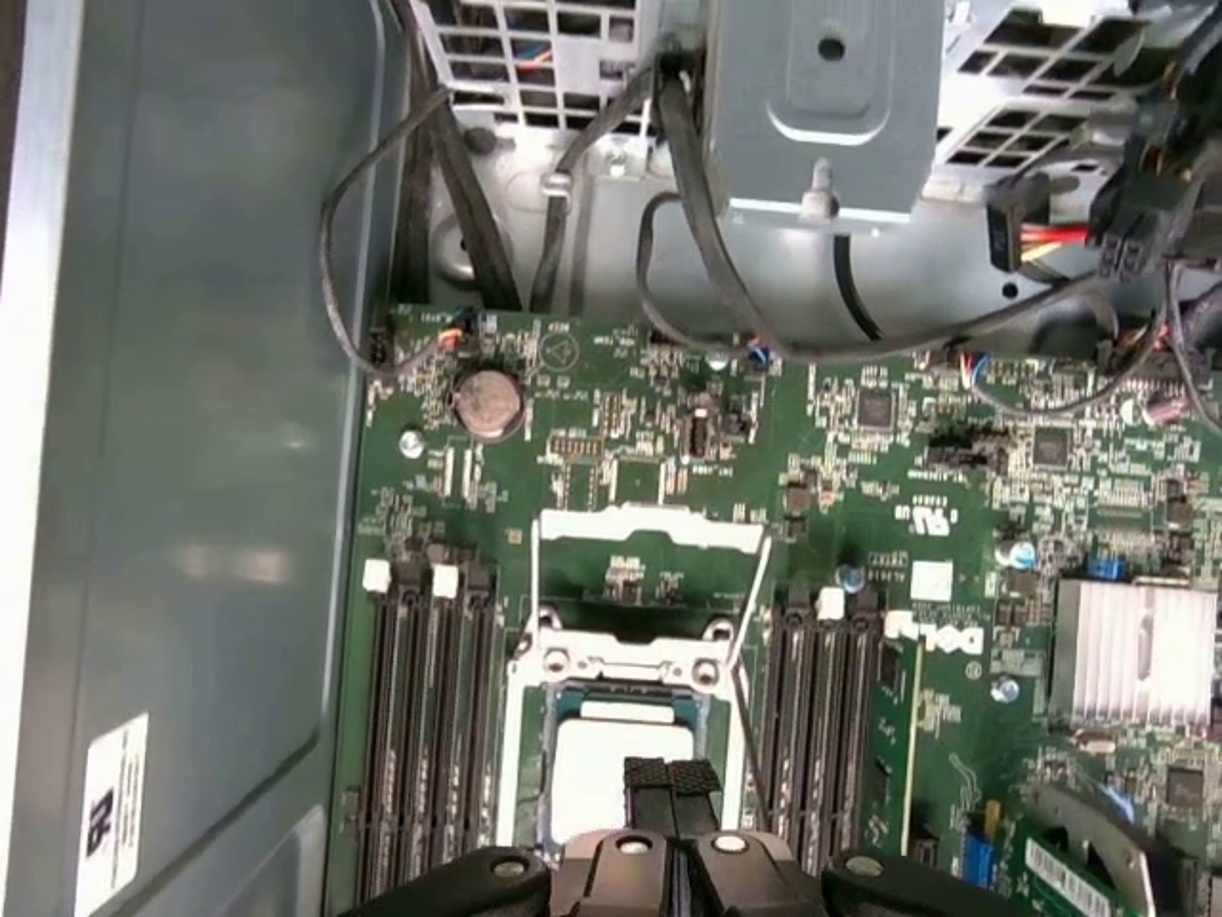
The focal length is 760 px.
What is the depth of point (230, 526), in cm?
16.4
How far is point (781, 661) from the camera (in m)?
0.235
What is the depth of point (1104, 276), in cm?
16.2
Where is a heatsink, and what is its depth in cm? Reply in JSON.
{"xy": [1131, 652], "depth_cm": 23.1}
